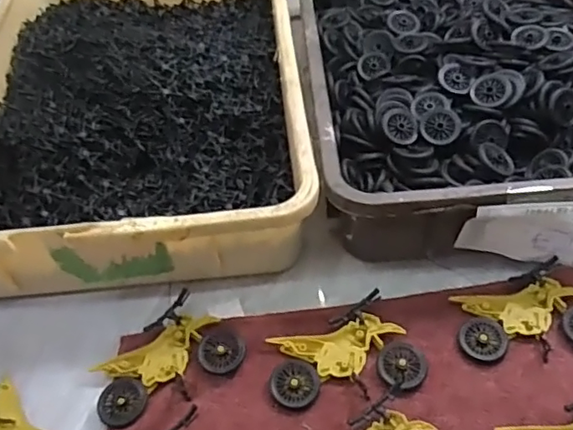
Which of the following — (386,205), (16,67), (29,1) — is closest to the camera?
(386,205)

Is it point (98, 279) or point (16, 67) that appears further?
point (16, 67)

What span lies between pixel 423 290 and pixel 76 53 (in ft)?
1.550

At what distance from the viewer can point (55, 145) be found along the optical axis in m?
0.585

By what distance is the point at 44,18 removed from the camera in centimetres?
75.0

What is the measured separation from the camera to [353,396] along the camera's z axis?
436mm

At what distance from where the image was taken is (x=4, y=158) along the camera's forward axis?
1.910 feet

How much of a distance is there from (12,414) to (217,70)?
40.1 centimetres

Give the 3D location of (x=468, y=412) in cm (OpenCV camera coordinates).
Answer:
(13.5, 14.6, 42.3)

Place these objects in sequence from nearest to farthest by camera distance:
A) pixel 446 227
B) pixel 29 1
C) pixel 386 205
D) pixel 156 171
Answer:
pixel 386 205, pixel 446 227, pixel 156 171, pixel 29 1

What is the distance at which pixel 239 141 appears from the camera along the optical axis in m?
0.601

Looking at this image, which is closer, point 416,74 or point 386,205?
point 386,205

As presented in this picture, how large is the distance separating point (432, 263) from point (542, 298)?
9.7cm

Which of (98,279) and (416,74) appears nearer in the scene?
(98,279)

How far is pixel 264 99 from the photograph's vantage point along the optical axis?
0.622 metres

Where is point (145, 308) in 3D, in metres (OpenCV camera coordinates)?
(-0.126, 0.083, 0.509)

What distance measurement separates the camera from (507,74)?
56.0cm

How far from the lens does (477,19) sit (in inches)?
24.62

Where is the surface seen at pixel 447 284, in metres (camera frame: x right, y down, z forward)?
(0.143, 0.061, 0.507)

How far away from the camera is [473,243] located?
1.630 ft

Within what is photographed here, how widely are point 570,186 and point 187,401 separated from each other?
0.343 meters

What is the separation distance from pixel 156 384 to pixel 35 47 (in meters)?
0.456

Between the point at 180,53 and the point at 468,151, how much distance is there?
0.342 metres
